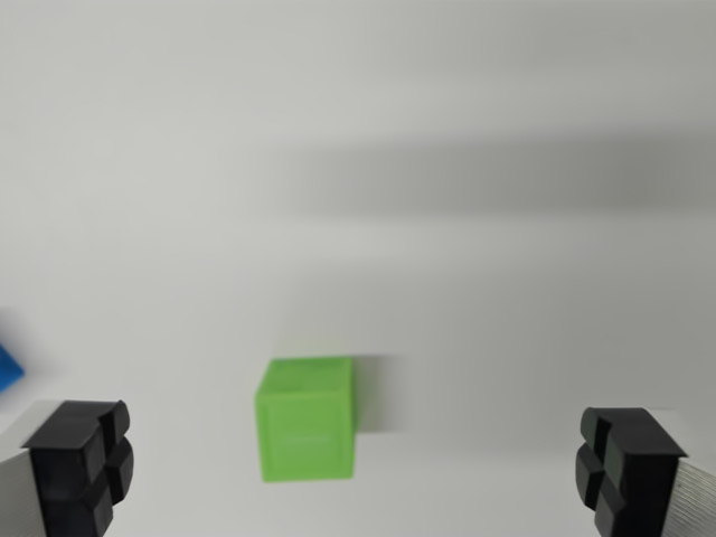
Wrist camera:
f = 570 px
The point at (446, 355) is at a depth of 36 centimetres.
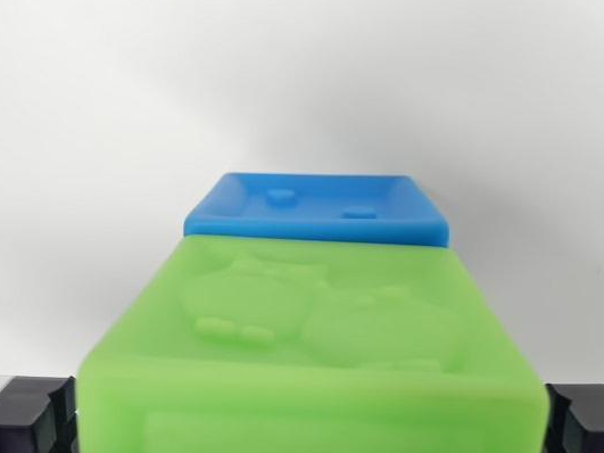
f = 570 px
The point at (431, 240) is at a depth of 12 centimetres.
